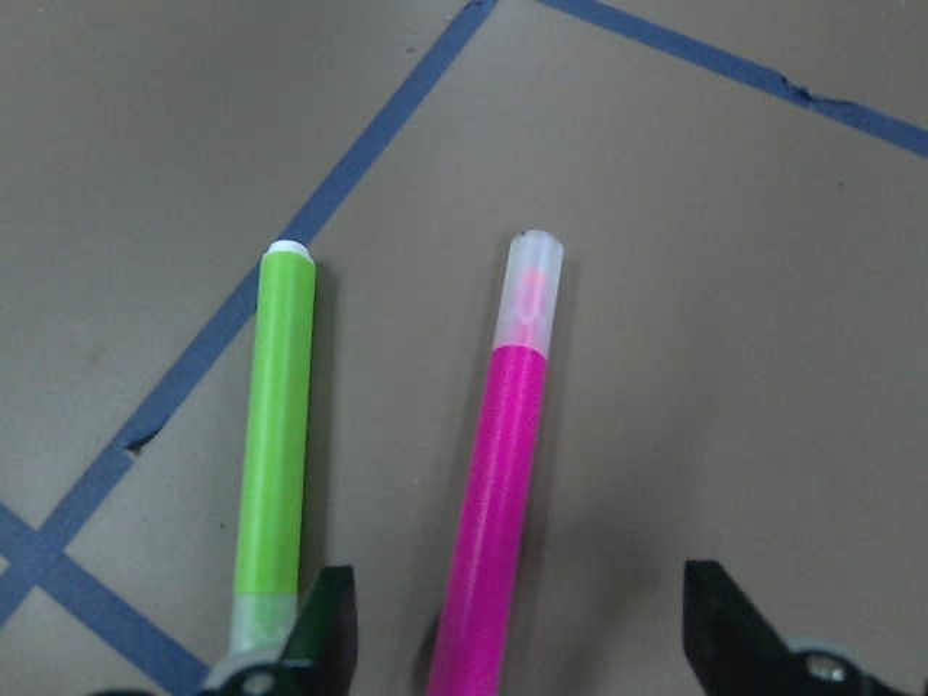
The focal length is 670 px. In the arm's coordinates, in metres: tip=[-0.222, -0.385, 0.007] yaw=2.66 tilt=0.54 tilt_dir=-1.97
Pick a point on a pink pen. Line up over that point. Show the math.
Pink pen: at (495, 521)
Going straight down, the gripper lands at: (516, 592)
Gap right in the picture ≈ -0.005 m
Gap up in the picture ≈ 0.016 m
Picture right, in the arm's axes = (cos(yaw), sin(yaw)) = (cos(2.66), sin(2.66)) = (-0.886, 0.463)
Picture up, in the arm's axes = (-sin(yaw), cos(yaw)) = (-0.463, -0.886)
Move = gap right * picture right + gap up * picture up = -0.005 * (-0.886, 0.463) + 0.016 * (-0.463, -0.886) = (-0.003, -0.016) m
Goal = tip + move = (-0.222, -0.385) + (-0.003, -0.016) = (-0.225, -0.401) m
Distance to move = sqrt((-0.003)^2 + (-0.016)^2) = 0.016 m
Lined up before moving (within 0.02 m)? 0.016 < 0.02, so yes
